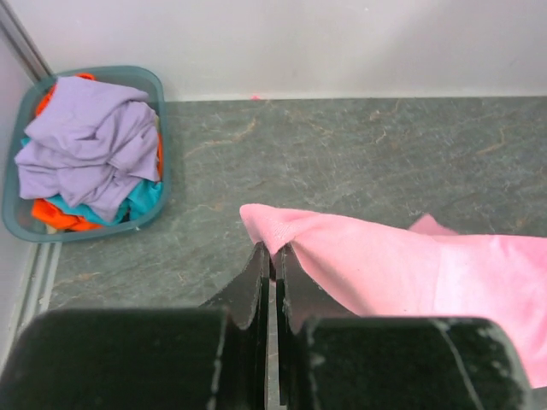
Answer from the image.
Let me know whether the teal basket exceeds 400 mm in width.
Options: Yes | No
Answer: No
Farther one, the teal basket or the pink cloth?
Options: the teal basket | the pink cloth
Answer: the teal basket
Compute the norm of the vector from the pink cloth located at 475,285 to the teal basket located at 20,222.
Options: 604 mm | 309 mm | 158 mm
Answer: 604 mm
